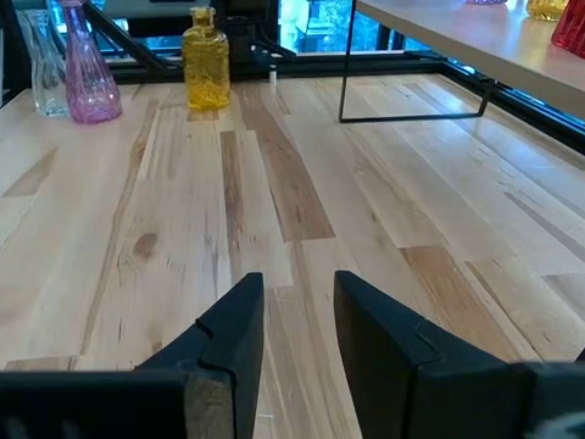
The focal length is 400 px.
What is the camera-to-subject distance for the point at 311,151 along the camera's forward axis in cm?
45.9

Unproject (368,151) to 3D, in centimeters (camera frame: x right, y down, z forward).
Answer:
(8.7, -7.8, 46.4)

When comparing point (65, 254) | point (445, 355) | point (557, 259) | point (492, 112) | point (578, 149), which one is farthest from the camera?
point (492, 112)

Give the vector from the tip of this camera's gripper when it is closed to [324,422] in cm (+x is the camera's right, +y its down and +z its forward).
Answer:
(1.4, 8.4, 9.1)

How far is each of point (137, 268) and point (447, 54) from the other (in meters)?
0.268

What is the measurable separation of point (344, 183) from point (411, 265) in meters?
0.127

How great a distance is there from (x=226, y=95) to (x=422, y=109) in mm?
284

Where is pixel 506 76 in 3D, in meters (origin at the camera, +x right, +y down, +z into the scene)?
(0.118, -0.079, 0.227)

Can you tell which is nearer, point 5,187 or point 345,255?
point 345,255

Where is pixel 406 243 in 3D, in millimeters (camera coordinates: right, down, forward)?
(91, 19, 326)

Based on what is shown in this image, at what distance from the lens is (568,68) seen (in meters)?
0.213

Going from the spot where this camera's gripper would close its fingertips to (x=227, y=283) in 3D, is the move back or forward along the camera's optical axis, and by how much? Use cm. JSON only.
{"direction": "forward", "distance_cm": 16.9}

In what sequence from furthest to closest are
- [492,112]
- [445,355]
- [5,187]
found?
[492,112]
[5,187]
[445,355]

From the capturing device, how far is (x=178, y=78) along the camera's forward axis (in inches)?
26.31

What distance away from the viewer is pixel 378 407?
0.076 metres

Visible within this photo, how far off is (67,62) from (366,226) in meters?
0.436

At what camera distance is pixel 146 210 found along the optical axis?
1.148ft

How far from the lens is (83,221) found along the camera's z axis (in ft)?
1.087

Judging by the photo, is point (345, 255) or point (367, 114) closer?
point (345, 255)

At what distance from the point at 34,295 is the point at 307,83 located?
54.5 centimetres

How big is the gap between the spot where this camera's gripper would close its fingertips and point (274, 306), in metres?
0.159

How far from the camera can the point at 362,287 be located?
0.312ft

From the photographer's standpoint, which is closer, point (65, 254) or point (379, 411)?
point (379, 411)

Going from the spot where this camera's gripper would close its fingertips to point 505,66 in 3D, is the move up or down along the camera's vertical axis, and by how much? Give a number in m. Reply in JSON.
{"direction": "up", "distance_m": 0.104}

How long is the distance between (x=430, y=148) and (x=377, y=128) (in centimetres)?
7.7

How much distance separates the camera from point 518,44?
0.262m

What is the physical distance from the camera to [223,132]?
49.8cm
